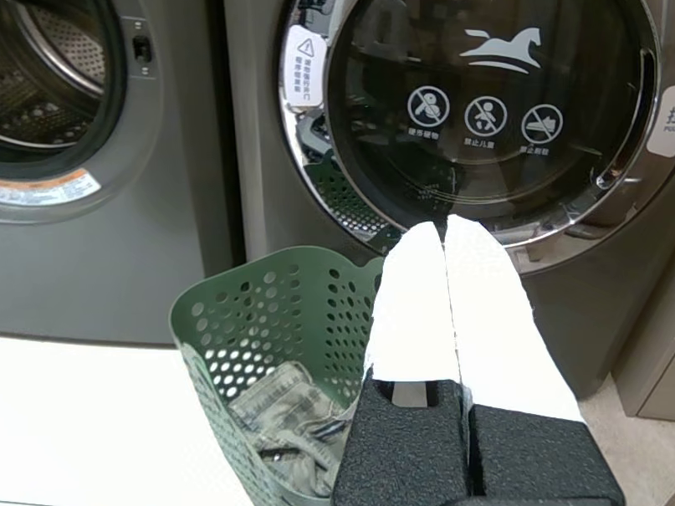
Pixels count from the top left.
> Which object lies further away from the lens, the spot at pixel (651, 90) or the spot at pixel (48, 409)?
the spot at pixel (48, 409)
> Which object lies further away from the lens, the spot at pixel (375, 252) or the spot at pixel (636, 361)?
the spot at pixel (636, 361)
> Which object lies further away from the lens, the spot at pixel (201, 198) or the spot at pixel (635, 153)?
the spot at pixel (201, 198)
